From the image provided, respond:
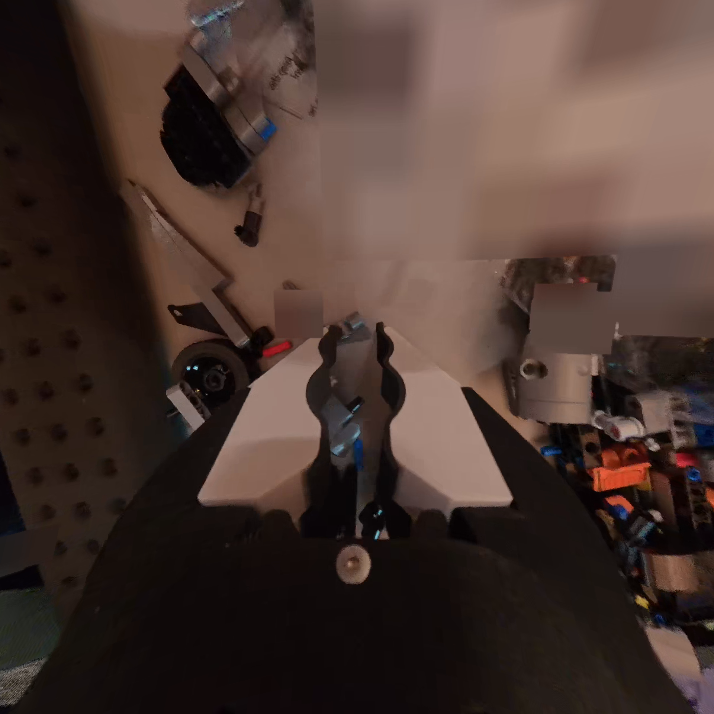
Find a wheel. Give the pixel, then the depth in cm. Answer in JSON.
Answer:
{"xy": [210, 377], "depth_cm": 15.8}

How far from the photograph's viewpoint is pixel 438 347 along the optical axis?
159 millimetres

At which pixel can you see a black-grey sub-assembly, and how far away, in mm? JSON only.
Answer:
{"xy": [208, 128], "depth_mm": 138}

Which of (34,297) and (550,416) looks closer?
(550,416)

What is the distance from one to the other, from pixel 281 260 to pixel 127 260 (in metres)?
0.07

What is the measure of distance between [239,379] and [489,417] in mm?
117

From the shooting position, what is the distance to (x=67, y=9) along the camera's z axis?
14.9cm

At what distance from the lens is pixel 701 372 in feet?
0.33

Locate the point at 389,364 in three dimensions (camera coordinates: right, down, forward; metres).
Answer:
(0.012, 0.003, 0.105)

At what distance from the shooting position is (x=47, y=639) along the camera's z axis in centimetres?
29.7

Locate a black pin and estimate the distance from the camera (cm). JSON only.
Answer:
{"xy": [356, 405], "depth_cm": 15.5}

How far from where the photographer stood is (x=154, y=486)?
2.56 inches

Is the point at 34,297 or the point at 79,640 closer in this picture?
the point at 79,640

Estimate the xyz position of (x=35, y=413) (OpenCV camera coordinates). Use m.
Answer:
(-0.164, 0.029, 0.153)

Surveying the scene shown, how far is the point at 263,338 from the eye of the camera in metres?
0.16

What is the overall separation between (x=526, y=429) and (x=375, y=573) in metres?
0.14

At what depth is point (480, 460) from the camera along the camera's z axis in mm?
72

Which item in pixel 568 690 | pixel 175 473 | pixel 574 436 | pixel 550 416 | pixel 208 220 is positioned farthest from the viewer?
pixel 208 220

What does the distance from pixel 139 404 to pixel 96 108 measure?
0.502ft

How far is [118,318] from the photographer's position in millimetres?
147
